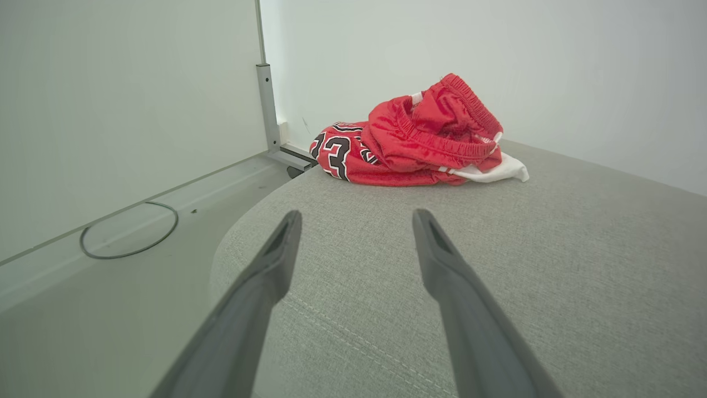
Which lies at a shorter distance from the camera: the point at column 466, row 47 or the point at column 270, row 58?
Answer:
Closer: the point at column 466, row 47
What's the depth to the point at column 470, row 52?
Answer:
It's roughly 67.8 cm from the lens.
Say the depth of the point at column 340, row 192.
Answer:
It's 35.1 cm away.
